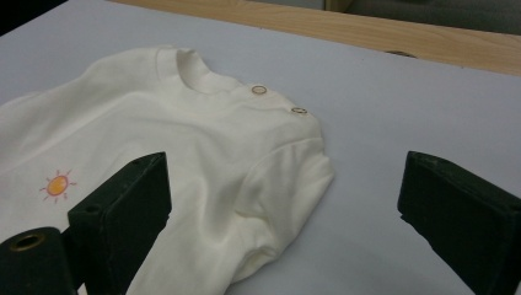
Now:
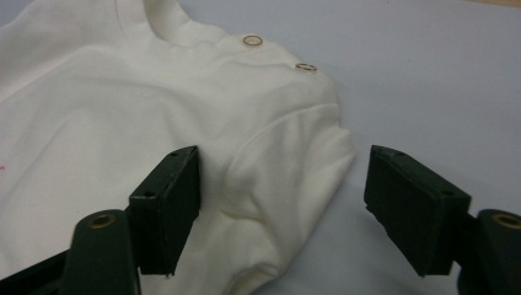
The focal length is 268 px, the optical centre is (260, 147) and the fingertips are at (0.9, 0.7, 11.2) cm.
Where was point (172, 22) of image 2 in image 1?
[196, 73]
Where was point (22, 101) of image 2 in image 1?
[86, 134]
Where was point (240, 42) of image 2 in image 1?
[249, 91]
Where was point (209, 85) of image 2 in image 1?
[227, 123]
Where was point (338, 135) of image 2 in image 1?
[321, 161]
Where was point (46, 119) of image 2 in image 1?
[107, 148]
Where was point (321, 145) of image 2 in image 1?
[309, 168]
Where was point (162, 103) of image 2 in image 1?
[194, 137]
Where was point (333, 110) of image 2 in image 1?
[318, 142]
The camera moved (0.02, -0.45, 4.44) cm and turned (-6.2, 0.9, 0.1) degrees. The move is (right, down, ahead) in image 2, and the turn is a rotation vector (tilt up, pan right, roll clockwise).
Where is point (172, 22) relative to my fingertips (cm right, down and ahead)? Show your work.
Same point in image 1: (196, 73)
Lens distortion: small
Without the rotation = (196, 73) rotated by (6.2, -0.9, -0.1) degrees = (189, 40)
Disparity in y = 40 - 22 = 18 px
Pixels from centre = 40 - 147 = -107 px
Depth = (focal length × move down - pixels from centre × move ahead) / disparity = (268 × (-0.45) - (-107) × 4.44) / 18 = (-120.6 - (-475.08)) / 18 = 354.48 / 18 = 19.7 cm
Right of the camera = (x - centre x) × depth / focal length = (172 - 260) × 19.7 / 268 = -6.5 cm
Down from the camera = (y - centre y) × depth / focal length = (22 - 147) × 19.7 / 268 = -9.2 cm
Offset = (right, down, depth) - fingertips = (-6.5, -9.2, 19.7) - (0.9, 0.7, 11.2) = (-7.4, -9.9, 8.5) cm
Between the fingers? no
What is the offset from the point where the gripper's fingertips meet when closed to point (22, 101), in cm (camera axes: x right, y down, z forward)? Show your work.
Same point in image 1: (86, 134)
Lens distortion: small
Without the rotation = (86, 134) rotated by (6.2, -0.9, -0.1) degrees = (78, 105)
Disparity in x = 78 - 22 = 56 px
Pixels from centre = 78 - 260 = -182 px
Depth = (focal length × move right - pixels from centre × move ahead) / disparity = (268 × 0.02 - (-182) × 4.44) / 56 = (5.36 - (-808.08)) / 56 = 813.44 / 56 = 14.5 cm
Right of the camera = (x - centre x) × depth / focal length = (22 - 260) × 14.5 / 268 = -12.9 cm
Down from the camera = (y - centre y) × depth / focal length = (101 - 147) × 14.5 / 268 = -2.5 cm
Offset = (right, down, depth) - fingertips = (-12.9, -2.5, 14.5) - (0.9, 0.7, 11.2) = (-13.8, -3.2, 3.3) cm
Between the fingers? no
